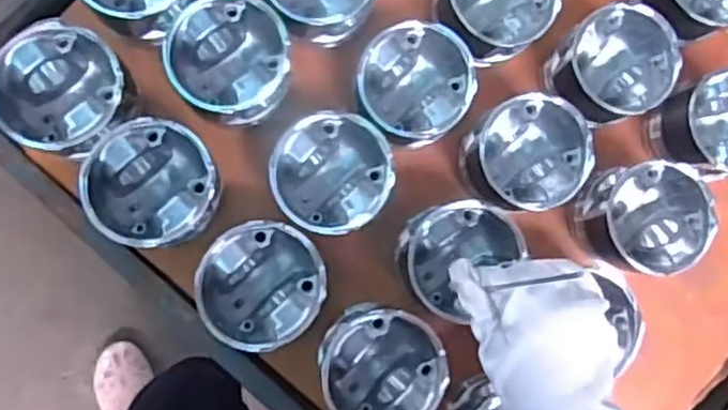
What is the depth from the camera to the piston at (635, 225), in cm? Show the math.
Edge pixels: (571, 217), (718, 217)
Actual span across the view ≈ 12.8 cm
Span in the image = 718 − 571 = 147 px
Focal length ≈ 730 px
Distance = focal length × actual span ÷ span in the image = 730 × 12.8 ÷ 147 = 63.6 cm
